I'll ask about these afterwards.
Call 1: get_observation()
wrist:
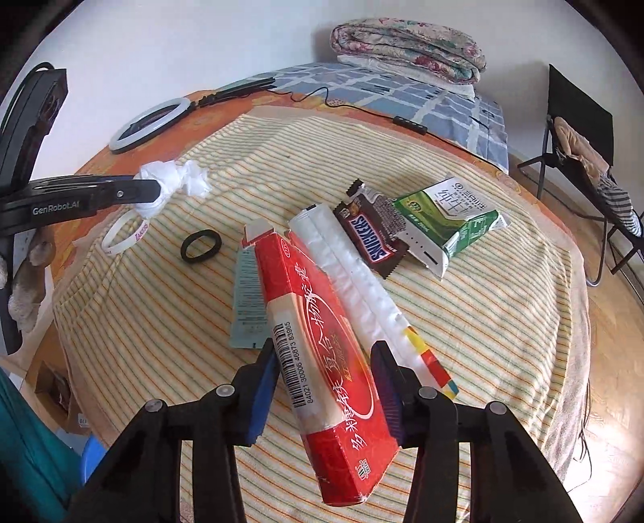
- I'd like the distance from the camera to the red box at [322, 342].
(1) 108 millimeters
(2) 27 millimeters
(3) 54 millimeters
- (1)
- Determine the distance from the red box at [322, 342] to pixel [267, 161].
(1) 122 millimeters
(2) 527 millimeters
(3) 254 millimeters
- (3)
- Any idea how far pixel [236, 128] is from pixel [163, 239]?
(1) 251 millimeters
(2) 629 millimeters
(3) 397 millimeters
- (1)
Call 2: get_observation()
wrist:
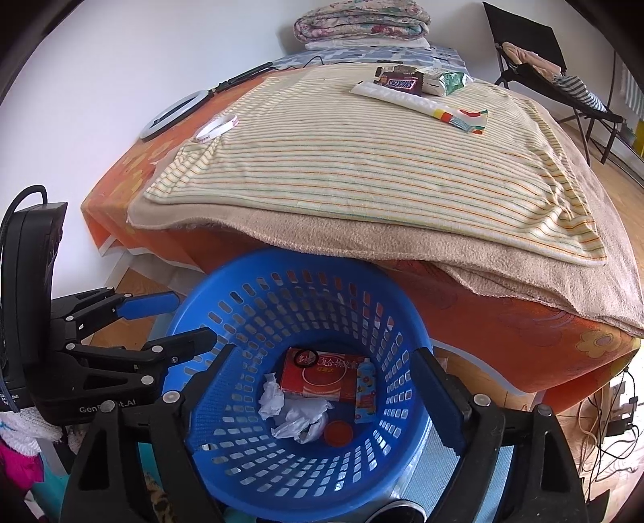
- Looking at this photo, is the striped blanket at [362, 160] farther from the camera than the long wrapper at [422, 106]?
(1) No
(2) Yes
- (1)
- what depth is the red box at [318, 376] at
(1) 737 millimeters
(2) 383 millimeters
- (2)
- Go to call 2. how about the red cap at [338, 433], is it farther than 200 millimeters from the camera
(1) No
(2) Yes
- (2)
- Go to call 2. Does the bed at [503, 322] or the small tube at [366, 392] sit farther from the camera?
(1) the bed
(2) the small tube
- (2)
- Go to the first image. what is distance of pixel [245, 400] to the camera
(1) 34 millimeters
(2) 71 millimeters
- (2)
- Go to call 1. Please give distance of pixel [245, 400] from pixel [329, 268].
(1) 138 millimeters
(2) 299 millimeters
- (1)
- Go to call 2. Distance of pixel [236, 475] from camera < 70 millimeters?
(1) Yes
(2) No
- (2)
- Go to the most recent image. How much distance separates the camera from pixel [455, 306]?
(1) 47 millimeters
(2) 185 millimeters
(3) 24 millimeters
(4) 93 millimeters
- (2)
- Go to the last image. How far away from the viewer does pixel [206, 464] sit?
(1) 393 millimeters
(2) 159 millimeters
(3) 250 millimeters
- (2)
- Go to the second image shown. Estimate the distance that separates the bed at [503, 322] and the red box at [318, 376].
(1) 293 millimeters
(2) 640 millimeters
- (1)
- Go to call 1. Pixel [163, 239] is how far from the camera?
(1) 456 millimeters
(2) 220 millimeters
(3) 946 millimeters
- (2)
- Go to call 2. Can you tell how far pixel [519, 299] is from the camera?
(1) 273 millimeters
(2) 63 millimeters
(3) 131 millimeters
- (3)
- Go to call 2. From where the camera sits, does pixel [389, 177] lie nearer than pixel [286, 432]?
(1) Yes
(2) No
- (1)
